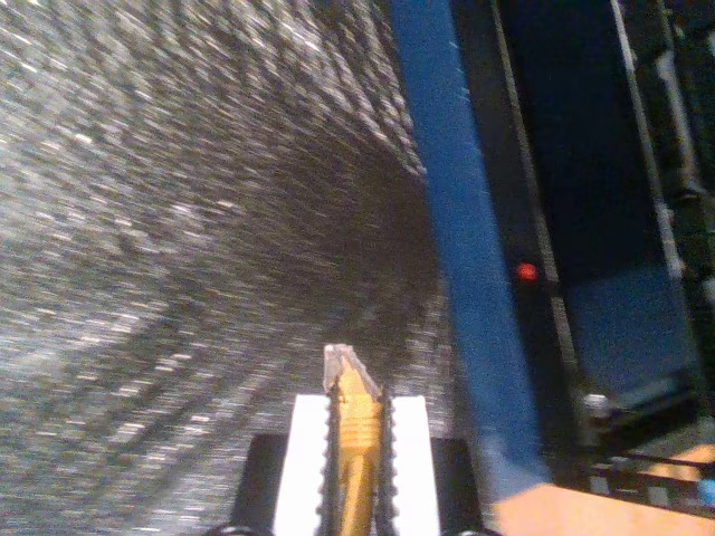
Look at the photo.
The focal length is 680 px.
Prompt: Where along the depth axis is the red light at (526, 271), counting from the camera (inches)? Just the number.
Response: 17.8

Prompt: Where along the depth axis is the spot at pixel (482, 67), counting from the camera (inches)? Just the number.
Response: 18.1

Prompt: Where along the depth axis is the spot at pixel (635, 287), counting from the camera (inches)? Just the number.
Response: 17.7

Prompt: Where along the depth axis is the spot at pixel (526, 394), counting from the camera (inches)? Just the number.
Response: 18.2

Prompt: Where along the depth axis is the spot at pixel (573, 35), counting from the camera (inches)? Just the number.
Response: 16.1

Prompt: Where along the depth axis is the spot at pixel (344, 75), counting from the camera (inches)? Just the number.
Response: 15.2

